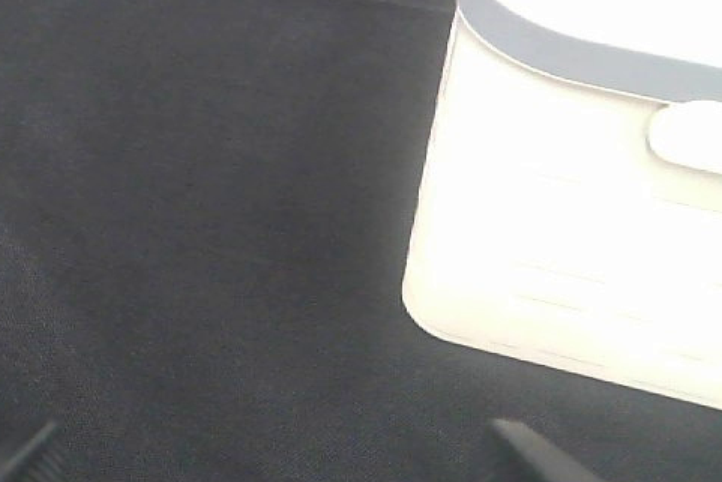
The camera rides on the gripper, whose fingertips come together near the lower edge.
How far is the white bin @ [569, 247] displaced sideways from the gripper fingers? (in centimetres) 13.8cm right.
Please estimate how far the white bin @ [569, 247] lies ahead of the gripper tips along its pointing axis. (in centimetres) 21.4cm.
